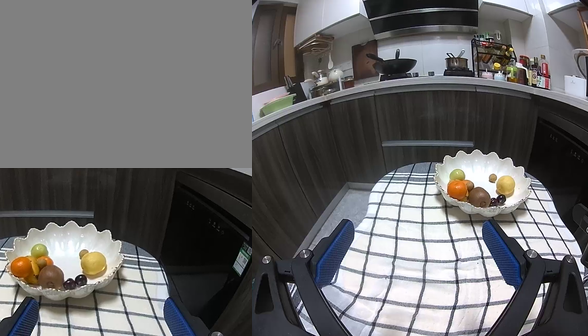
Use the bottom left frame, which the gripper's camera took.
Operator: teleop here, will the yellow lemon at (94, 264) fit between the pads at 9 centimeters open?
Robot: yes
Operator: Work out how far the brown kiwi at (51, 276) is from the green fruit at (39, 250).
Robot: 11.5 centimeters
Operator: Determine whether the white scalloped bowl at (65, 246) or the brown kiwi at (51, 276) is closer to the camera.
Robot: the brown kiwi
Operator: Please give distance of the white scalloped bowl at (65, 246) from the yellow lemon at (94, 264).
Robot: 15.4 centimeters
